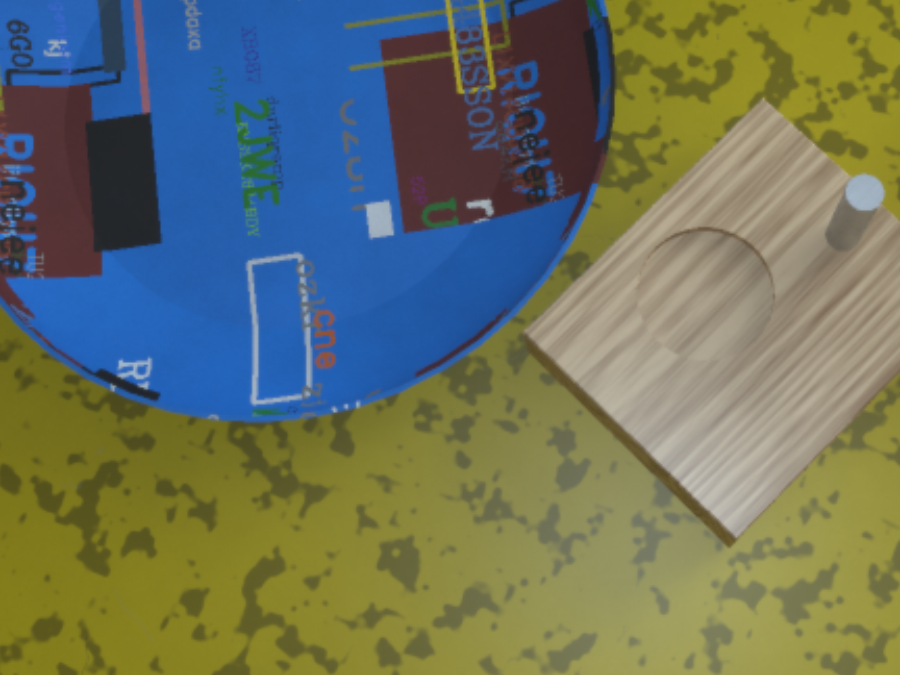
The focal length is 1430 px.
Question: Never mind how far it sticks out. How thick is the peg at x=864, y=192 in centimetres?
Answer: 1cm

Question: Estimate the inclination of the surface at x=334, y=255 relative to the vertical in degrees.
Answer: 90°

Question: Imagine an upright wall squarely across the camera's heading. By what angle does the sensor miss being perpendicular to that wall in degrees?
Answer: 15°

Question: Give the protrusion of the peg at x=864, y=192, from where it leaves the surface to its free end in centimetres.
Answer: 4cm

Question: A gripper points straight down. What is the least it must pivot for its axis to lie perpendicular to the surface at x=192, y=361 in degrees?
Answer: 26°

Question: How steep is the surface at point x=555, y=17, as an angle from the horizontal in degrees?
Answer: 28°

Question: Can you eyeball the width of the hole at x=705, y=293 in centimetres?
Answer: 4cm

